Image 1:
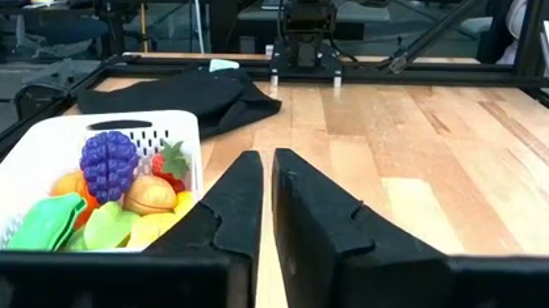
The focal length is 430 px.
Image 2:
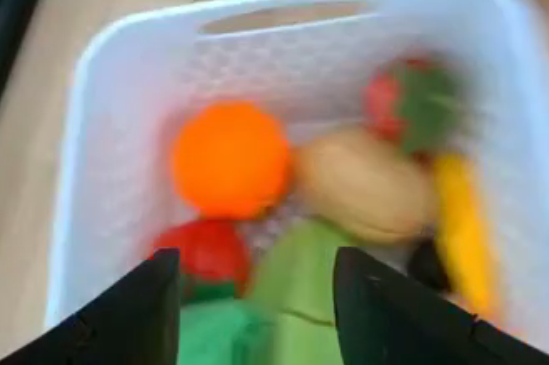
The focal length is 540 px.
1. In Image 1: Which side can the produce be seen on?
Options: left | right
left
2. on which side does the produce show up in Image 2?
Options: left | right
right
